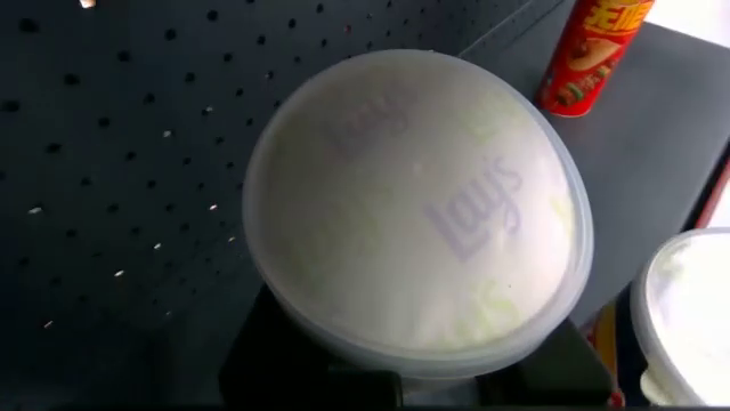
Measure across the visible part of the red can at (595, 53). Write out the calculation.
True span: about 6.5 cm
Opposite edges: (562, 33), (616, 65)
Apparent span = sqrt((616 - 562)^2 + (65 - 33)^2) = 63 px
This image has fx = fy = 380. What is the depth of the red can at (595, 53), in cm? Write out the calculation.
Depth = focal length * true span / apparent span = 380 * 6.5 / 63 = 39.2 cm
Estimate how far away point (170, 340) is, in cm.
30.3
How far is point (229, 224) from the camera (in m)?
0.307
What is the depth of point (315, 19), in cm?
25.7
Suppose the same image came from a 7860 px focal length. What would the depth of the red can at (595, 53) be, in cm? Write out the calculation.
Depth = focal length * true span / apparent span = 7860 * 6.5 / 63 = 811.0 cm
